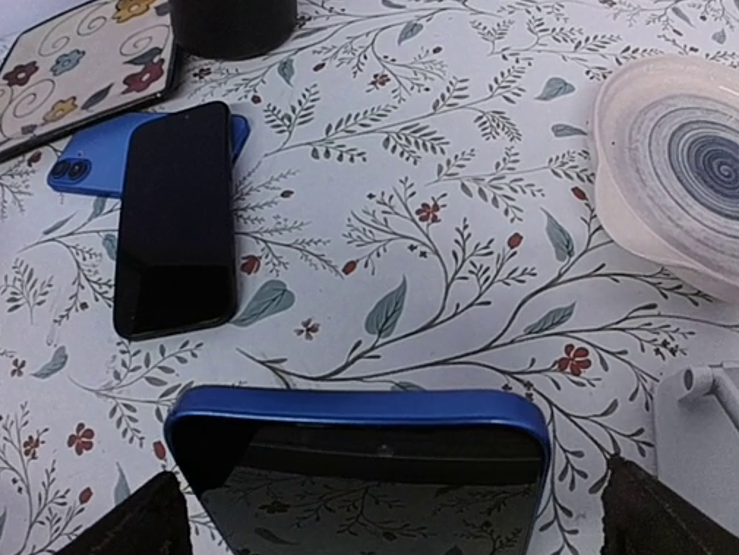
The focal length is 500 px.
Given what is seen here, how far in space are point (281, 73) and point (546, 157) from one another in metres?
0.190

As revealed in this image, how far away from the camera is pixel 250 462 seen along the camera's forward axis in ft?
0.281

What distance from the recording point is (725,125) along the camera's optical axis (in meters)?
0.256

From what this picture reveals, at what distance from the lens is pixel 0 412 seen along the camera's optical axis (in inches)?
8.92

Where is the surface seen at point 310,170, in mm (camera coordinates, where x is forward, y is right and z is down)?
(281, -34, -61)

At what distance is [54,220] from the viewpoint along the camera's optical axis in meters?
0.288

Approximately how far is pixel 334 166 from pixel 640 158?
0.177m

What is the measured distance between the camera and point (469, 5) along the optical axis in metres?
0.351

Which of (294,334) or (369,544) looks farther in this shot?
(294,334)

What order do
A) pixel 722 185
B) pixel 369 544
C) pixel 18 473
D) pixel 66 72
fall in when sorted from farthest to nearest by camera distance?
pixel 66 72
pixel 722 185
pixel 18 473
pixel 369 544

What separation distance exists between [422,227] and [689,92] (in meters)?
0.212

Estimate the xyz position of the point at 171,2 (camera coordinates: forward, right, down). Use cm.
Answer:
(30.4, -14.6, -19.7)

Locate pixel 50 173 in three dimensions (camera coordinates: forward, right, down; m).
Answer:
(0.299, -0.227, -0.070)

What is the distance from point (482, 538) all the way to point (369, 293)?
0.156 metres

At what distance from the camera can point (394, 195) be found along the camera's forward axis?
267mm

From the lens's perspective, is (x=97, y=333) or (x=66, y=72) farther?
(x=66, y=72)

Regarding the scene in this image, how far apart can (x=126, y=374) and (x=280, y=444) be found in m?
0.187

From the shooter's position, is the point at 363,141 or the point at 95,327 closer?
the point at 95,327

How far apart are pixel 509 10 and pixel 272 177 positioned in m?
0.234

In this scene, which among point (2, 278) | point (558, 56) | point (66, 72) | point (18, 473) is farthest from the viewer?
point (66, 72)

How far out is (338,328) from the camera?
23.3 centimetres

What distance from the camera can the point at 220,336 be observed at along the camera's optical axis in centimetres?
23.7

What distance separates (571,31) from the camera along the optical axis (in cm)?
32.6
